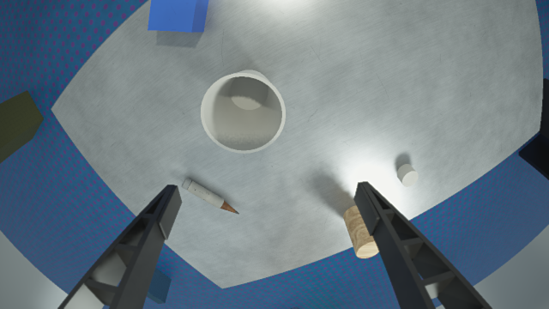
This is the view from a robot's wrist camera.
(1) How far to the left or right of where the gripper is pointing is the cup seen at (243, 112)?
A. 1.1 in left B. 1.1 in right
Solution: A. 1.1 in left
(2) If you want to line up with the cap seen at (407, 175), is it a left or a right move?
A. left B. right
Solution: B. right
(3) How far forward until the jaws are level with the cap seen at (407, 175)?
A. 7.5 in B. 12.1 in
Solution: A. 7.5 in
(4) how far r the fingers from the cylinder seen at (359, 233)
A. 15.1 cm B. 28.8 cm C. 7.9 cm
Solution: B. 28.8 cm
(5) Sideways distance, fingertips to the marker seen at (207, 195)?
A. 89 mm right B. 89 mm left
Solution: B. 89 mm left
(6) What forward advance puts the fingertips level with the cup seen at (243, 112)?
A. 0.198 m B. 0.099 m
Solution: A. 0.198 m
